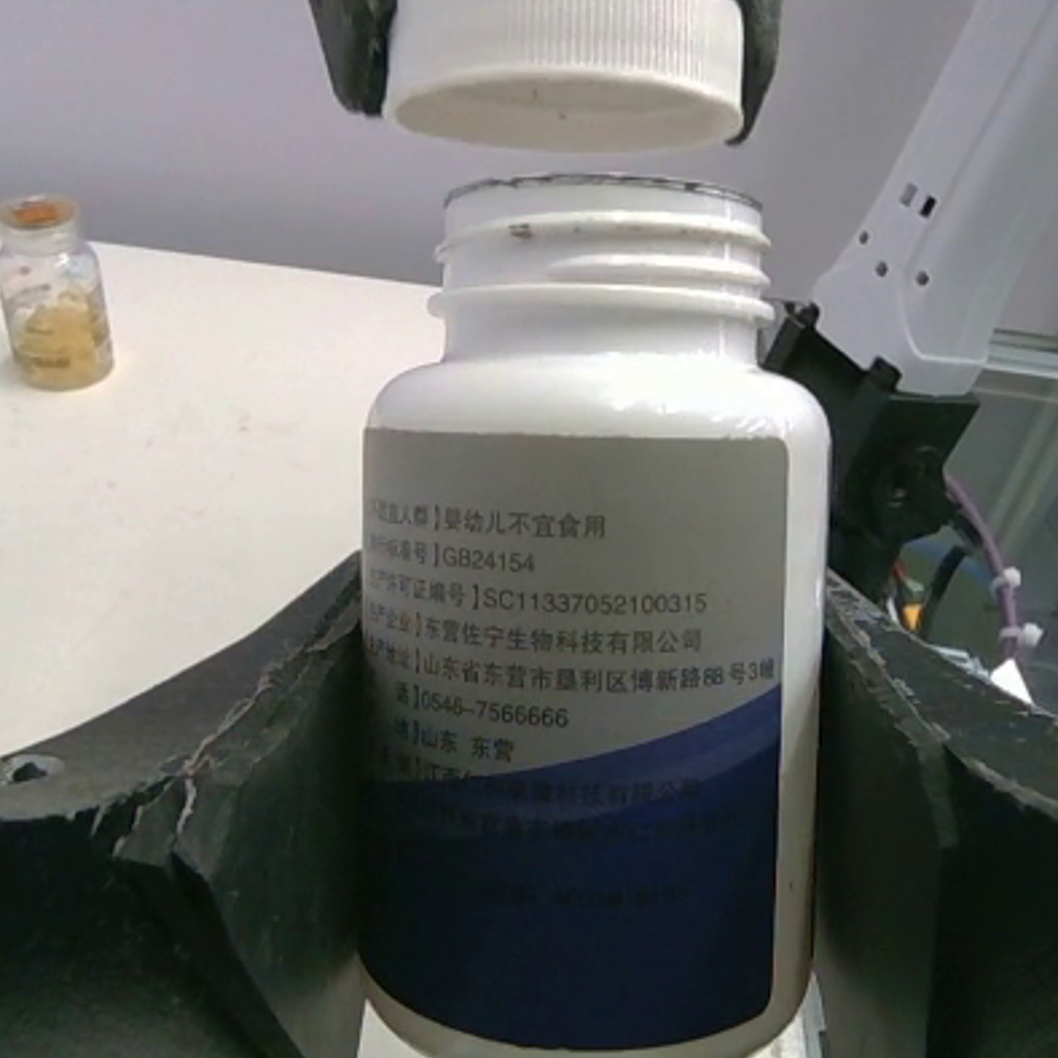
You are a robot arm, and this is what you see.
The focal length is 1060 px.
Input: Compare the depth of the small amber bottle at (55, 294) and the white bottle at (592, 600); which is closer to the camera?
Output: The white bottle
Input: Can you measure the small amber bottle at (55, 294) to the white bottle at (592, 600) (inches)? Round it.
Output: 21 inches
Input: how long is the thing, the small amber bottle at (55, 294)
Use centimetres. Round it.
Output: 10 centimetres
